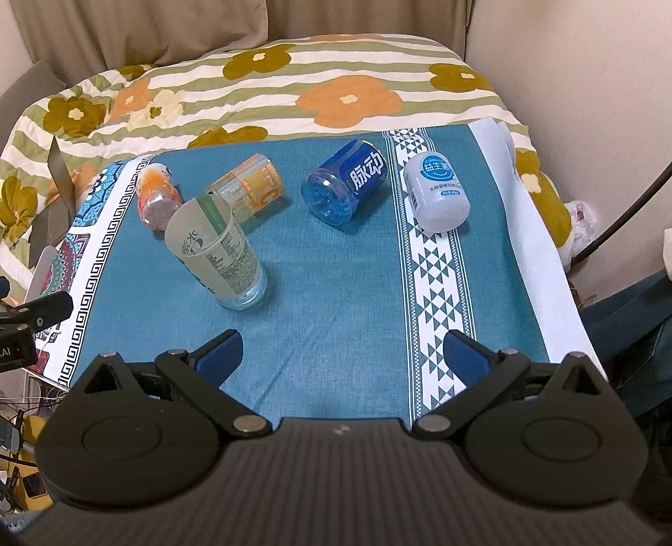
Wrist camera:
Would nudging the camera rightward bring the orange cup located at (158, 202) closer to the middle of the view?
no
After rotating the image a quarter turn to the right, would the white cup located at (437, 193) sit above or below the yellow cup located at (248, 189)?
below
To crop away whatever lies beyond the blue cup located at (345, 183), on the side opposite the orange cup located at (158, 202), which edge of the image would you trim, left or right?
right
